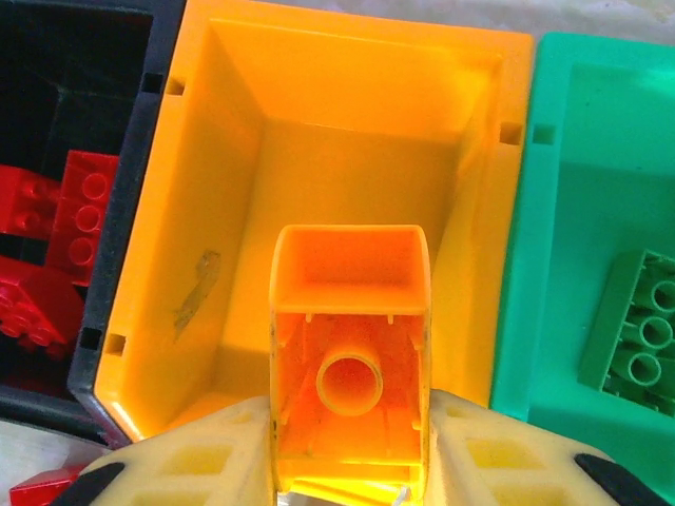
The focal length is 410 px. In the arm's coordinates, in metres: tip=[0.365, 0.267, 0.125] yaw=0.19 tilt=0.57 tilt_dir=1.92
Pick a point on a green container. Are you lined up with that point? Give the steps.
Green container: at (596, 192)
Spot straight below the gripper: (348, 414)
Offset right in the picture ≈ 0.113 m
Offset up in the picture ≈ 0.077 m
Picture right, in the arm's axes = (cos(yaw), sin(yaw)) = (cos(0.19), sin(0.19)) = (0.982, 0.189)
Picture up, in the arm's axes = (-sin(yaw), cos(yaw)) = (-0.189, 0.982)
Move = offset right * picture right + offset up * picture up = 0.113 * (0.982, 0.189) + 0.077 * (-0.189, 0.982) = (0.096, 0.097) m
New position = tip + move = (0.365, 0.267) + (0.096, 0.097) = (0.461, 0.364) m
Length of the move = sqrt(0.096^2 + 0.097^2) = 0.136 m
Lined up (within 0.02 m)? 0.136 >= 0.02, so no
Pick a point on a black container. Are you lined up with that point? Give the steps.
Black container: at (85, 63)
Spot straight below the gripper: (348, 414)
Offset right in the picture ≈ -0.127 m
Offset up in the picture ≈ 0.140 m
Picture right, in the arm's axes = (cos(yaw), sin(yaw)) = (cos(0.19), sin(0.19)) = (0.982, 0.189)
Picture up, in the arm's axes = (-sin(yaw), cos(yaw)) = (-0.189, 0.982)
Move = offset right * picture right + offset up * picture up = -0.127 * (0.982, 0.189) + 0.140 * (-0.189, 0.982) = (-0.151, 0.113) m
New position = tip + move = (0.365, 0.267) + (-0.151, 0.113) = (0.214, 0.380) m
Length of the move = sqrt((-0.151)^2 + 0.113^2) = 0.189 m
Lined up (within 0.02 m)? 0.189 >= 0.02, so no
